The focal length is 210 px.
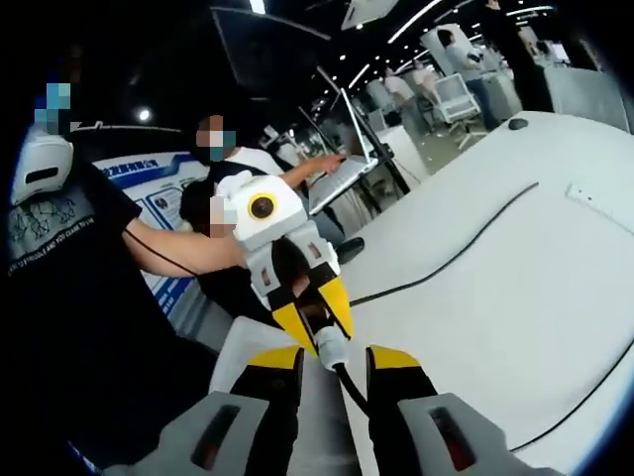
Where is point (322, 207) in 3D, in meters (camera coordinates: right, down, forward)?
(-0.013, -0.118, 0.627)

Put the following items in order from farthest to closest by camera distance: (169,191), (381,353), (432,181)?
(169,191), (432,181), (381,353)

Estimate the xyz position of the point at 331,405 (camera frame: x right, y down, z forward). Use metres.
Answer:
(0.008, 0.280, 0.295)

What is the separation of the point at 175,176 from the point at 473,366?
106.39 inches

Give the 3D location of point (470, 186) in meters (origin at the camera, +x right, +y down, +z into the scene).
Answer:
(0.375, -0.157, 0.440)

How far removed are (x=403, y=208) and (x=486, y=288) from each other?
1.232ft

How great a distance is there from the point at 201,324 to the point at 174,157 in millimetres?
2085

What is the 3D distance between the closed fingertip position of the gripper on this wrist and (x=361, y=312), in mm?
284

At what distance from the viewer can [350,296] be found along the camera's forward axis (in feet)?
1.488

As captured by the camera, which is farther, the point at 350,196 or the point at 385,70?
the point at 385,70

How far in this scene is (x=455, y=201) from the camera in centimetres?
44.4

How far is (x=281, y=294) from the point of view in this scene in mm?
177

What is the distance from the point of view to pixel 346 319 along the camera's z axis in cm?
16.6

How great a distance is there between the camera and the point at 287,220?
7.92 inches

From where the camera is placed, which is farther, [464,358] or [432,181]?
[432,181]

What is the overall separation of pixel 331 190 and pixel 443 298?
472mm

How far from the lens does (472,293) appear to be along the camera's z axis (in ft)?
0.865

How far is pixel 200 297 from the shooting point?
5.010 feet

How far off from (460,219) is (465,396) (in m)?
0.356

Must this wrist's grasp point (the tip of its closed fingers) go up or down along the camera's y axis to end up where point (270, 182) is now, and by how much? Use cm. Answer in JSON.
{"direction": "up", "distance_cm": 12.1}

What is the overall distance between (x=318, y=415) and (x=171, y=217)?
1.931 meters

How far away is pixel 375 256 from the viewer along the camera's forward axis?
502 millimetres

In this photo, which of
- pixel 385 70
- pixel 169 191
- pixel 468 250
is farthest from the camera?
pixel 385 70

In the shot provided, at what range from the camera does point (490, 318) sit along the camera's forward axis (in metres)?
0.212

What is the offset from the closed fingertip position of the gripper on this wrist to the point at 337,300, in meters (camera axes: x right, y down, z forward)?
(0.005, -0.017, 0.046)

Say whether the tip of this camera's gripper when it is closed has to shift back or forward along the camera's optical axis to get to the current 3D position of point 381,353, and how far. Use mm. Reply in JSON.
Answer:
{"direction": "back", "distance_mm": 33}

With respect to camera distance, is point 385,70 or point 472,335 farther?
point 385,70
